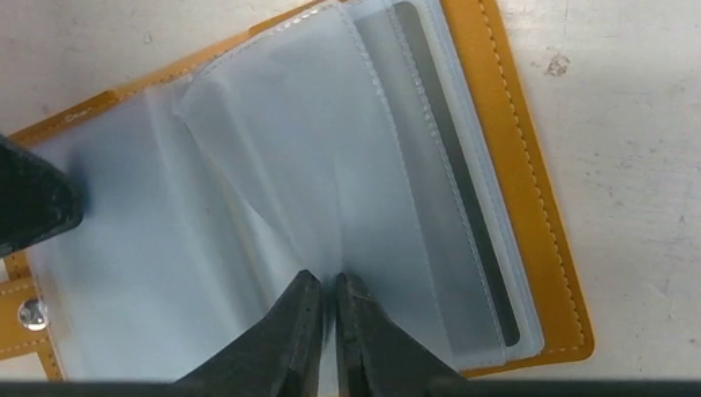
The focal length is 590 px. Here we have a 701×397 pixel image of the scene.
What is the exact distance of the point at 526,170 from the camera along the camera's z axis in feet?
0.468

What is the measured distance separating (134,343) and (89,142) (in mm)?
61

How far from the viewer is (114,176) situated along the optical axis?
0.540ft

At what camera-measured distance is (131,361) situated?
0.177 meters

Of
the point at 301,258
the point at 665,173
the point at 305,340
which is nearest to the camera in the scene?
the point at 305,340

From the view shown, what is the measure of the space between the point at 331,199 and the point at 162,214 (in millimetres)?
49

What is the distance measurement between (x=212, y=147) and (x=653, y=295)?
118mm

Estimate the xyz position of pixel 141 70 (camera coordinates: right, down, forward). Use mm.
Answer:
(-58, -35, 161)

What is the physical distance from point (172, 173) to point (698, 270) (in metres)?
0.136

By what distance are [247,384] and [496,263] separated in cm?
8.7

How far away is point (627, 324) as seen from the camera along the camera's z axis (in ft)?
0.479

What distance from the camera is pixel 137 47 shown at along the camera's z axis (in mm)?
160

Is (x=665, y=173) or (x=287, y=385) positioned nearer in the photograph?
(x=287, y=385)

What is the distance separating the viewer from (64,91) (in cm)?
16.7

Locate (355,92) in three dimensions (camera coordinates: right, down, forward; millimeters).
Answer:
(1, -26, 147)

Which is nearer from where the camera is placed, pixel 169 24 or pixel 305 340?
pixel 305 340

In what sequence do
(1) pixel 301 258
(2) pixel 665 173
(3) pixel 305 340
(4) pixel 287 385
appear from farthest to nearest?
(1) pixel 301 258 → (2) pixel 665 173 → (3) pixel 305 340 → (4) pixel 287 385

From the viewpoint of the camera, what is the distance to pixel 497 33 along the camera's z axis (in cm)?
13.8

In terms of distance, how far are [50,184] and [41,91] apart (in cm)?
3.3

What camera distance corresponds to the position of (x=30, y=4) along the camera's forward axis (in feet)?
0.537

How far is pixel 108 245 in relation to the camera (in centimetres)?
16.9

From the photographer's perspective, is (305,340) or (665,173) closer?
(305,340)

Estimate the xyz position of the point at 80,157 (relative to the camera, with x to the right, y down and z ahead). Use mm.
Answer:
(-77, -12, 166)
